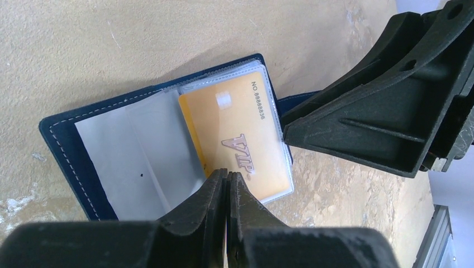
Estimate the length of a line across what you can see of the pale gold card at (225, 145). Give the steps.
Physical size ≈ 5.6 cm
Endpoints: (197, 154), (276, 130)
Size in the image = √((276 − 197)² + (154 − 130)²) = 83 px
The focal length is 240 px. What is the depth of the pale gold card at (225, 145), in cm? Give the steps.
Depth = focal length × physical size ÷ size in the image = 240 × 5.6 ÷ 83 = 16.2 cm
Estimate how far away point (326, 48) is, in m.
0.264
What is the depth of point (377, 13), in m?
0.339
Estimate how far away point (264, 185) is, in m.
0.172
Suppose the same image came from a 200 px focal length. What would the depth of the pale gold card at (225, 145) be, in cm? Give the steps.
Depth = focal length × physical size ÷ size in the image = 200 × 5.6 ÷ 83 = 13.5 cm
